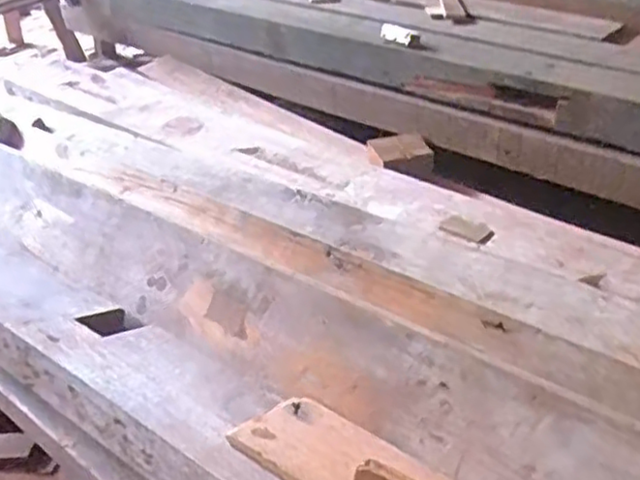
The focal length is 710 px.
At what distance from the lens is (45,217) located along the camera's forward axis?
1.004 metres

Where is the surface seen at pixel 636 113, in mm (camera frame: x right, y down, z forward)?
(459, -183, 1021)

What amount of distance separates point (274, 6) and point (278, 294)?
103.5 cm

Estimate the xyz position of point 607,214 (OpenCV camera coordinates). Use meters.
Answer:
(0.459, -0.041, 1.124)

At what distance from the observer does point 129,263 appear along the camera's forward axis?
876mm

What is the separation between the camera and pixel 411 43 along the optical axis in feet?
4.176

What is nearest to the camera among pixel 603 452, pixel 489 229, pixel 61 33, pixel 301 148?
pixel 603 452

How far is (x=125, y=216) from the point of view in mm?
893

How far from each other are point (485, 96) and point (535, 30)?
23.2cm

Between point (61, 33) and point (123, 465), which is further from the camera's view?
point (61, 33)

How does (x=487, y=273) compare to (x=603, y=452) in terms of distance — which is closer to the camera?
(x=603, y=452)

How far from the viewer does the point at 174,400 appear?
2.250ft

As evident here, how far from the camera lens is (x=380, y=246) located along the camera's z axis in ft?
2.924

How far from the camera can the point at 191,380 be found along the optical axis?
728 millimetres

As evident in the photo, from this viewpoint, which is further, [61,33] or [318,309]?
[61,33]

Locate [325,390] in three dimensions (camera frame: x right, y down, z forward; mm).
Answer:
(6, 148, 694)

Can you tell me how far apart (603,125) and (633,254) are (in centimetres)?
26.5

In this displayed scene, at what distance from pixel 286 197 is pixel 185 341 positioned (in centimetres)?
27.3

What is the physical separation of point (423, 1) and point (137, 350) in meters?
1.105

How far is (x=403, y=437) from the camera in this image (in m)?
0.646

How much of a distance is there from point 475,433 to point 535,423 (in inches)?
2.12

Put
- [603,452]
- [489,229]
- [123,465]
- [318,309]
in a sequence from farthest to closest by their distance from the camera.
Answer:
[489,229] > [318,309] > [123,465] > [603,452]

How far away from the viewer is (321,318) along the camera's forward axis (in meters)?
0.713
